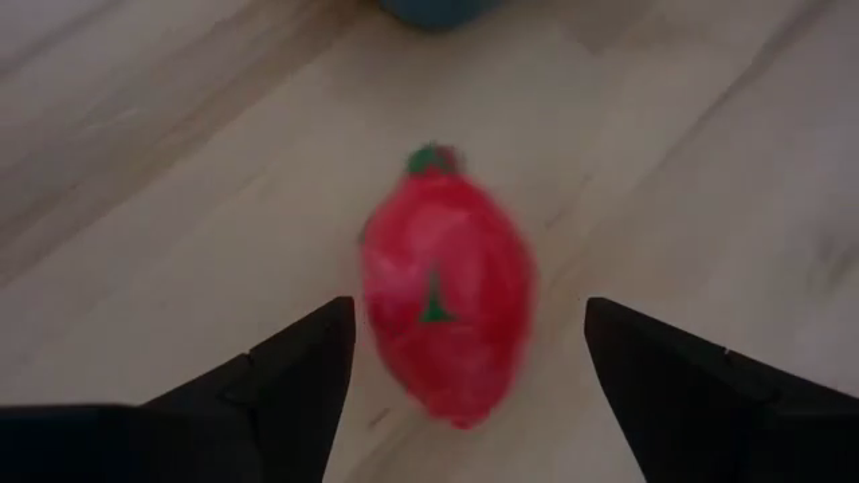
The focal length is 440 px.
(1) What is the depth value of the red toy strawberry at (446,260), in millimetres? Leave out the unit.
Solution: 105
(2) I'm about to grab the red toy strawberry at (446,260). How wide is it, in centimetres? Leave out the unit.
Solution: 4.7
